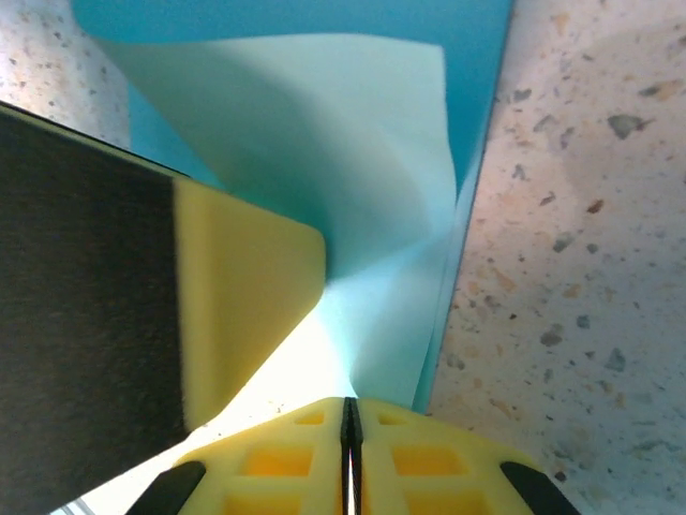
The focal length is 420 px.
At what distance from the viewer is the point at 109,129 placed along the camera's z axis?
120 millimetres

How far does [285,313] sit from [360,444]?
0.082 feet

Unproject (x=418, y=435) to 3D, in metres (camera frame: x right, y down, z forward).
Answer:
(0.013, 0.029, 0.071)

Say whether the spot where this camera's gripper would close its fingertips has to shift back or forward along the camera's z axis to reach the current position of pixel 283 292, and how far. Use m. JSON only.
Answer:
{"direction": "back", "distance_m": 0.020}

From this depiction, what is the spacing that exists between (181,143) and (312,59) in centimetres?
4.5

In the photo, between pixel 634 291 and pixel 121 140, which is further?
pixel 121 140

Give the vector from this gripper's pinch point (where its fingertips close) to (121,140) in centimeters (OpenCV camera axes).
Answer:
(-6.5, -6.9, 2.6)

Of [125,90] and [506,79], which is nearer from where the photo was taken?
[506,79]

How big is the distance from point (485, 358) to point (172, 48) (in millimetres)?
99

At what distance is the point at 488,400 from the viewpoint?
8.0cm

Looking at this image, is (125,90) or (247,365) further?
(125,90)

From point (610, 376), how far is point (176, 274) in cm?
6.8

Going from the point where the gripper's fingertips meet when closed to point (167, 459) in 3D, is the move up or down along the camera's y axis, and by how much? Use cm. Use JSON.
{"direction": "down", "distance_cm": 3.9}

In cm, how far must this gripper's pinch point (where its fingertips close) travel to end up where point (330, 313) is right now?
2.3

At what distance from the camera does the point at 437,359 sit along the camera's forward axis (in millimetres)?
83

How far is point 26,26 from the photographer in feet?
0.423

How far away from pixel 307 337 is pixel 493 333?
44mm

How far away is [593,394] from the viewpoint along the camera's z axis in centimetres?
6.9

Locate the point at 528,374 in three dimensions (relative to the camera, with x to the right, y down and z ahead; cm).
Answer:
(3.3, 2.0, 7.4)

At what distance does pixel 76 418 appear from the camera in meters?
0.051

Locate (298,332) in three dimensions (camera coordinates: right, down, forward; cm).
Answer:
(-1.1, 1.7, 10.2)

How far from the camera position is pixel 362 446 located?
67mm

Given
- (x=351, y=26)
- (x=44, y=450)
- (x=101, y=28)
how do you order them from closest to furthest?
(x=44, y=450)
(x=351, y=26)
(x=101, y=28)

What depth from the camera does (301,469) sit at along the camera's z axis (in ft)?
0.227

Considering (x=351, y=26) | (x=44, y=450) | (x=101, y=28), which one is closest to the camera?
(x=44, y=450)

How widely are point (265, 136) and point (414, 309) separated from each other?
49 mm

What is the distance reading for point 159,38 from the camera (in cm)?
10.0
